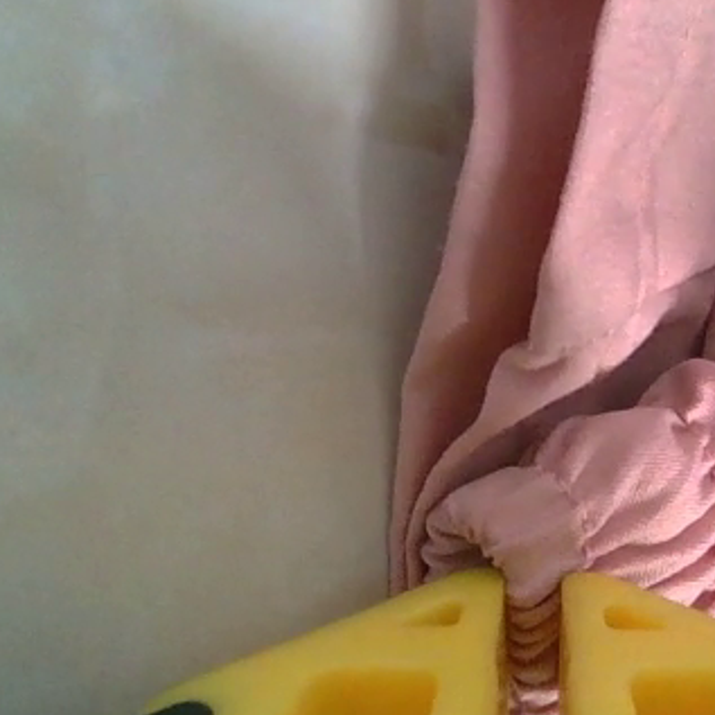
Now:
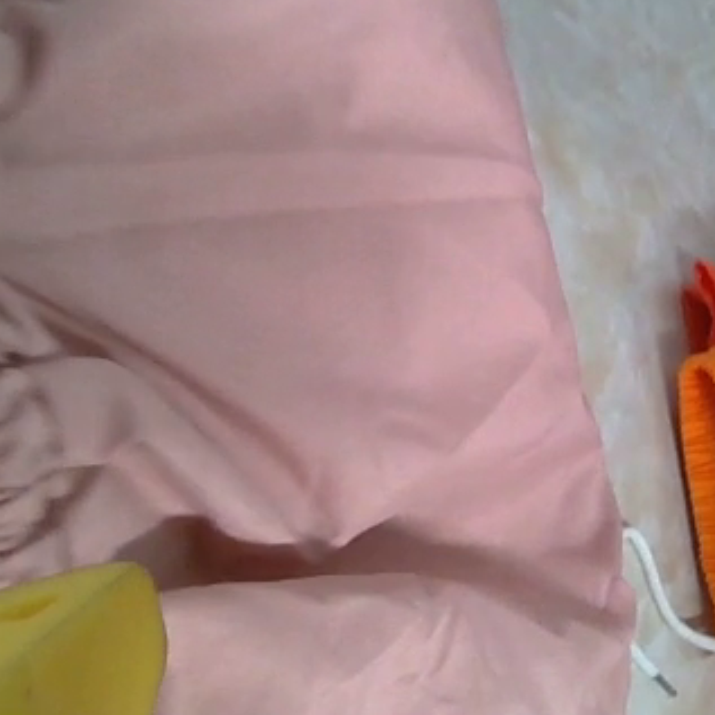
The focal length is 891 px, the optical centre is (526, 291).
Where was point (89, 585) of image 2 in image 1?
on the gripper
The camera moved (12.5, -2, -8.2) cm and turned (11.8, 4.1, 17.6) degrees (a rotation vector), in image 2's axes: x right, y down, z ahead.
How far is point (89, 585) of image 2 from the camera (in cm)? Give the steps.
Same point in image 1: it moves with the camera, so can't triangulate
Estimated depth ≈ 8.4 cm
